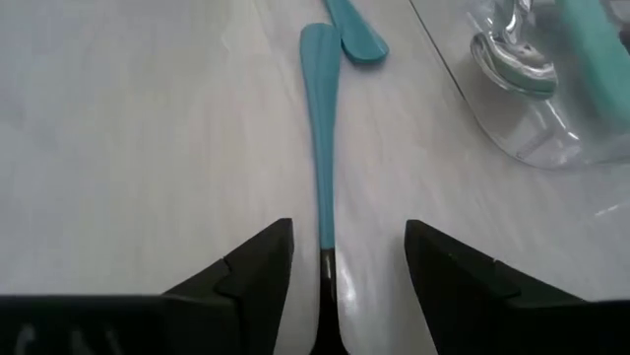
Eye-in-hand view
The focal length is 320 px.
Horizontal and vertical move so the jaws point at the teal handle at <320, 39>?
Pointing the fingers straight at the teal handle at <320, 39> calls for a shift of 0.009m left and 0.065m up.
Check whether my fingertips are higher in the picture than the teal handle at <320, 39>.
No.
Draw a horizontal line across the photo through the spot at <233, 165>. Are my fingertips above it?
No.
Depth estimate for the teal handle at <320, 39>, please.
Along the camera's viewing axis, the teal handle at <320, 39> is 0.155m out.
